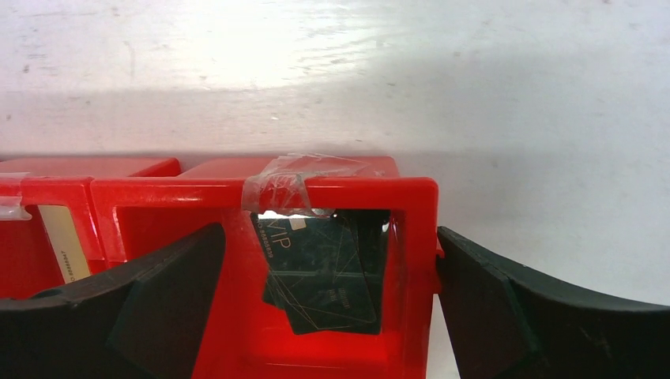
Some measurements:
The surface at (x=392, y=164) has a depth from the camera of 16.9 cm.
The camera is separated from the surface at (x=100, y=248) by 12.7 cm.
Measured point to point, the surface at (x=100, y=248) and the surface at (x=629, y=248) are 25.5 cm apart.
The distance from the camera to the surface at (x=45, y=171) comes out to 14.3 cm.
